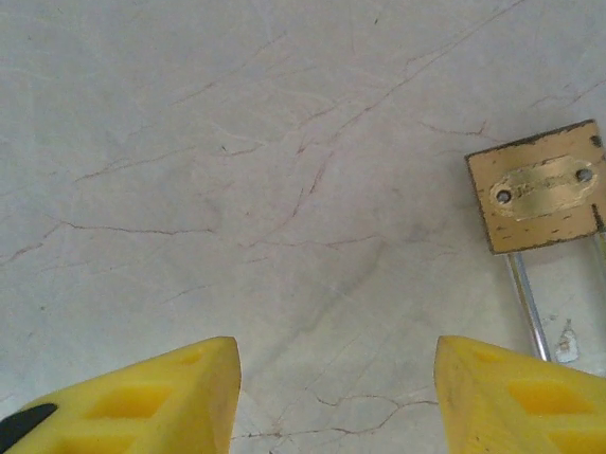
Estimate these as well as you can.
What lateral and vertical jog brings the TCP onto the line toward the brass padlock near 546,198 in centimetres? Roughly is fine. Answer in JSON. Count right and up as positive.
Answer:
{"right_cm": 5, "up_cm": 3}
how far do I still have to push forward to be even with the brass padlock near 546,198
Give it in centimetres. Roughly is fine. Answer in JSON.
Answer:
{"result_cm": 2}
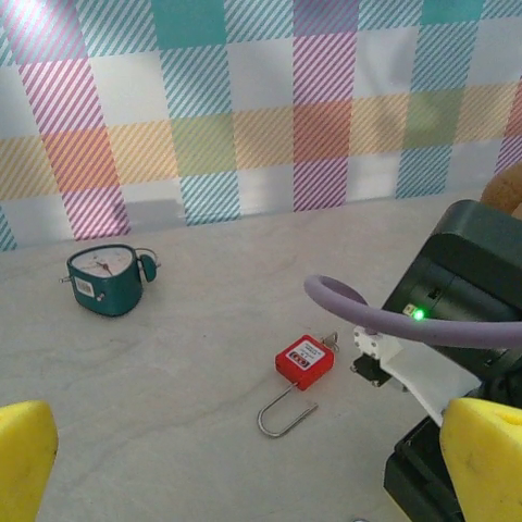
how far do I still have to push forward to be even with the key near 334,340
Give it in centimetres. Roughly is fine. Answer in JSON.
Answer:
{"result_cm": 30}
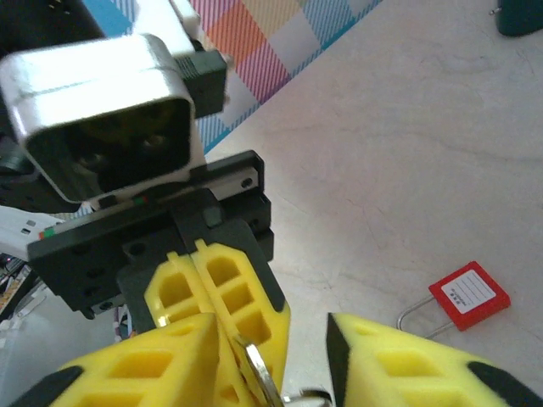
how far do I still have to push forward to be even with the red padlock near 462,295
Give it in centimetres. Roughly is fine. Answer in JSON.
Answer:
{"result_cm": 14}
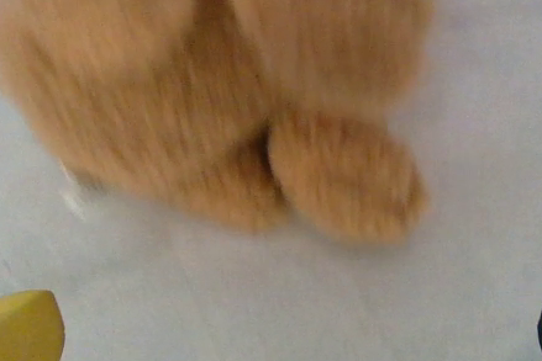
how far do I still have to push forward to be even with the teddy bear
Give it in centimetres. Roughly is fine. Answer in JSON.
Answer:
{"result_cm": 7}
